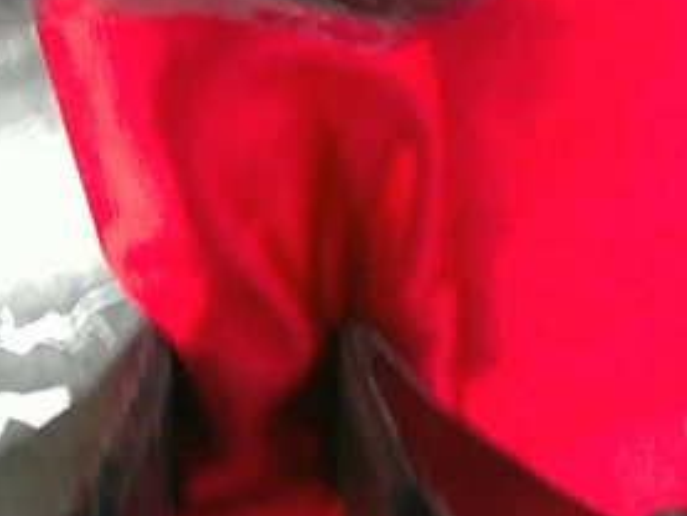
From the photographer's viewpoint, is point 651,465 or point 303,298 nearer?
point 303,298

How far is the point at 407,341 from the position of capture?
143 millimetres

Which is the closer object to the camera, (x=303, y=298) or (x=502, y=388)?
(x=303, y=298)

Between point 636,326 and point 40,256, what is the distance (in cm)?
9.5

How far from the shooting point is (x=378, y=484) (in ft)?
0.300

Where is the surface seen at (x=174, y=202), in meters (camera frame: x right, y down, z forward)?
(-0.021, -0.007, 0.122)

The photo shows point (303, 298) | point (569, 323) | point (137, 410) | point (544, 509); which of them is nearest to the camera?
point (544, 509)

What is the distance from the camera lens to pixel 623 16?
143mm

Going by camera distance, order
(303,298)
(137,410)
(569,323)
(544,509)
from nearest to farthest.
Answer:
(544,509) < (137,410) < (303,298) < (569,323)

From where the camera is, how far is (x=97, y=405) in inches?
4.07

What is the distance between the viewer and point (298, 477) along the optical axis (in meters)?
0.135

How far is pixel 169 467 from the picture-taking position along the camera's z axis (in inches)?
4.61

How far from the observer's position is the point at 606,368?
15.8cm

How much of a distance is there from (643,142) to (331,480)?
68 millimetres

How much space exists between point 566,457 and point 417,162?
58mm

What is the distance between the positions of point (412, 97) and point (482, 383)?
49 millimetres

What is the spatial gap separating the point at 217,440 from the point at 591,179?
0.069 meters

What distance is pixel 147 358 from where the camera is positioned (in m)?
0.120

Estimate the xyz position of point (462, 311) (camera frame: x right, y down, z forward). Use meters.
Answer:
(0.018, 0.008, 0.151)

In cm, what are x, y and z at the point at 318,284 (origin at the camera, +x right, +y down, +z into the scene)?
(-0.4, 0.3, 13.3)

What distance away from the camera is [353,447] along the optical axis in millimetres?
117

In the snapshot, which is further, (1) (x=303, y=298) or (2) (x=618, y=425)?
(2) (x=618, y=425)
